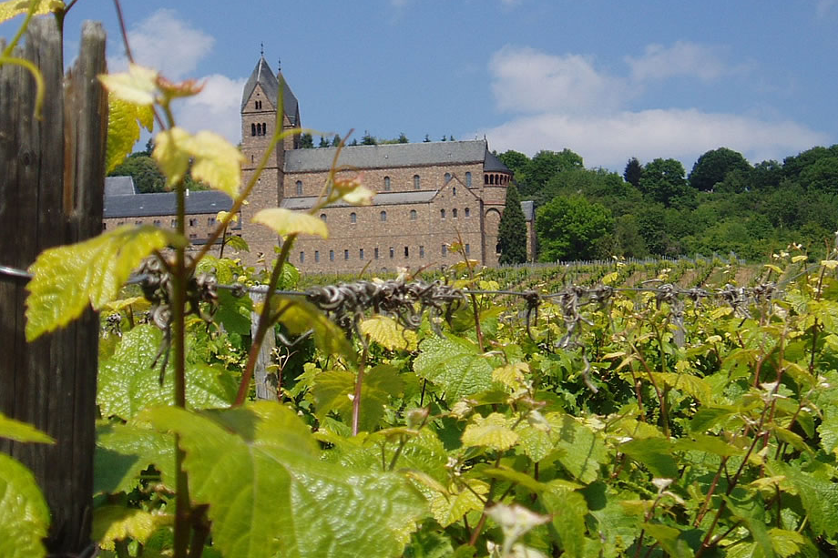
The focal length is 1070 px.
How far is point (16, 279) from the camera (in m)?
0.901
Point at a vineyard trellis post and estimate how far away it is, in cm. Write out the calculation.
Location: (9, 230)
Edges: (33, 21), (51, 552)
Span in pixels = √((51 - 33)² + (552 - 21)²) = 531 px
Real span ≈ 45.0 cm
Distance = focal length · real span / span in pixels = 1070 · 45.0 / 531 = 90.7 cm
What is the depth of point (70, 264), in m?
0.883
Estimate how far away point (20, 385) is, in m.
0.901
